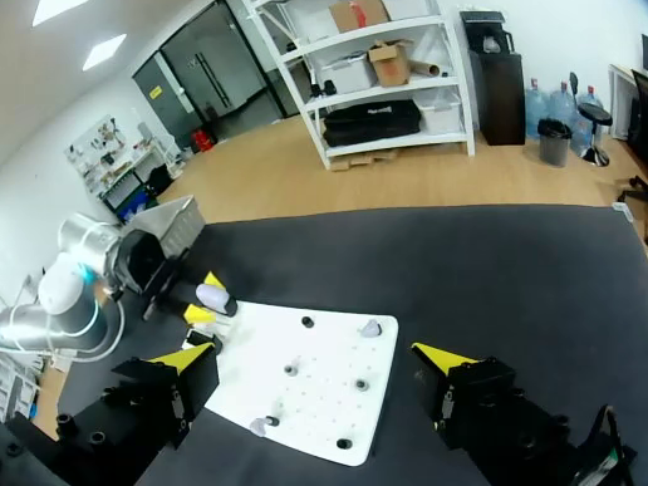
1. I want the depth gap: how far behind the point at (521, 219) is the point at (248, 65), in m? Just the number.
2.85
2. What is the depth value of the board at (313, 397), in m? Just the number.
0.24
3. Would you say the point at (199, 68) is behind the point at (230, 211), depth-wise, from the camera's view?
Yes.
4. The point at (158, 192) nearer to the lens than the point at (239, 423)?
No.
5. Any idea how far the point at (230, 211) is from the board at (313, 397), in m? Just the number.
2.23
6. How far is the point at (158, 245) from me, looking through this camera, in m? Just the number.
0.33
